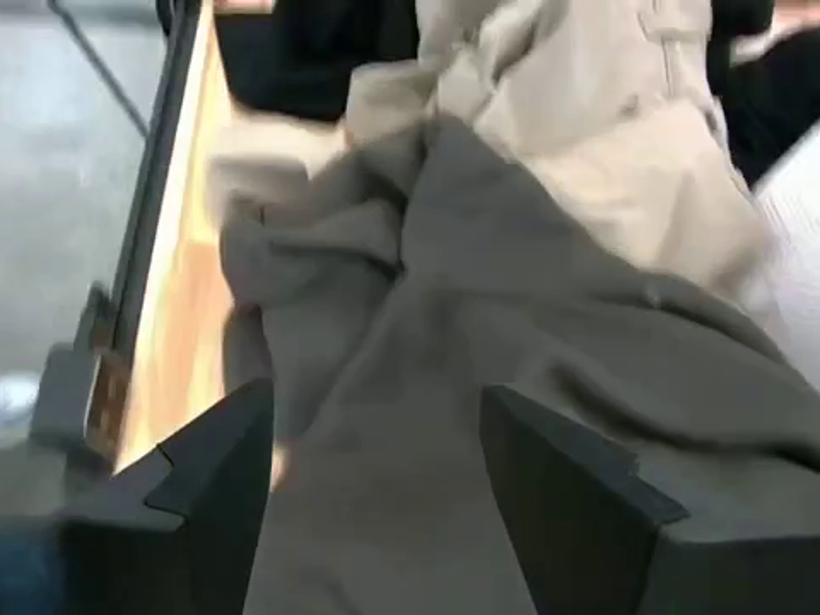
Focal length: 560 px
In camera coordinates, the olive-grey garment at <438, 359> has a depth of 0.241 m.
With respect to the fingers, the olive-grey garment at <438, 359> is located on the right.
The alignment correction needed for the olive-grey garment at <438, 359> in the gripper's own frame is 0.037 m right and 0.049 m down.
